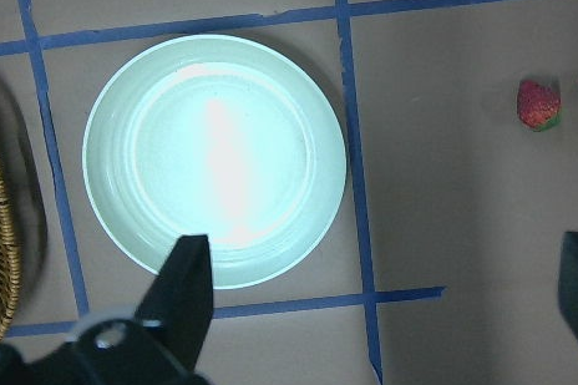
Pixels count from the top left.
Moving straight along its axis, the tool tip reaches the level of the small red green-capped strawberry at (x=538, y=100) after 11 inches.
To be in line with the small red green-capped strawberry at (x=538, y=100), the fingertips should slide 5 inches to the right.
